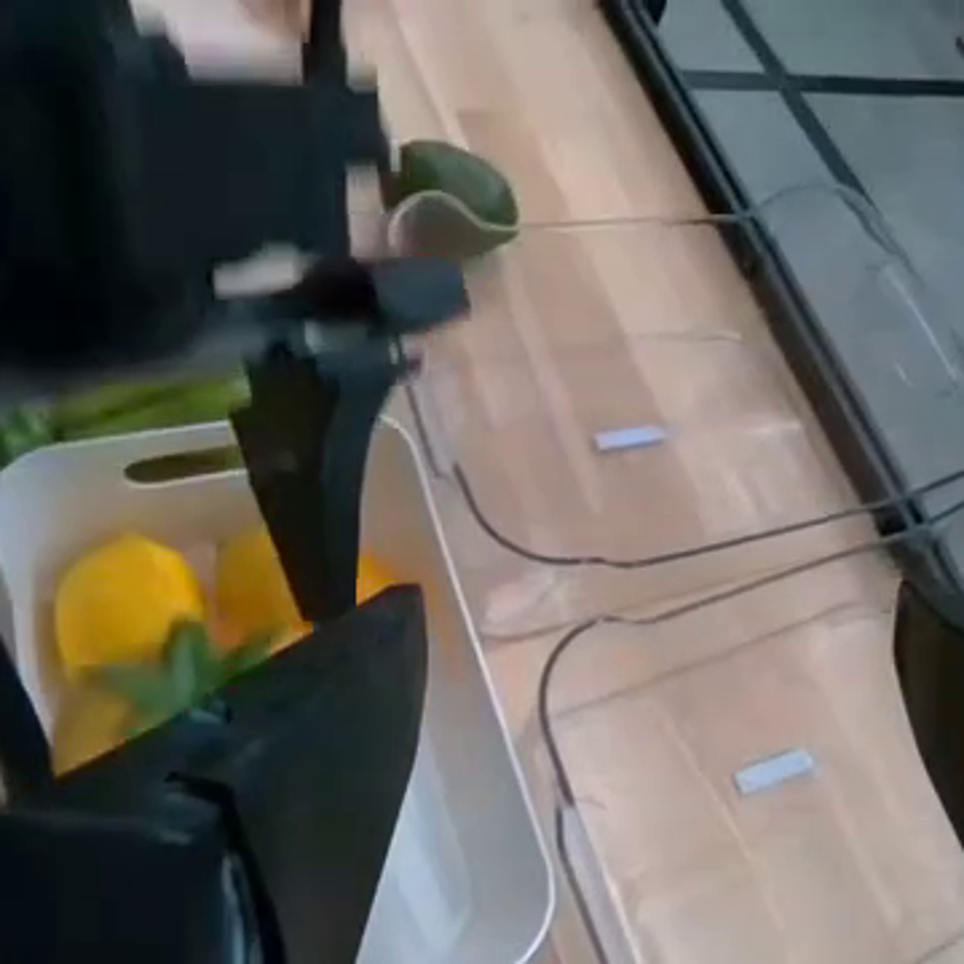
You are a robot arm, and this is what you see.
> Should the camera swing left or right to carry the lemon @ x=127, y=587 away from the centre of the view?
right
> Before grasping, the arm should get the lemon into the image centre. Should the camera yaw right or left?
left
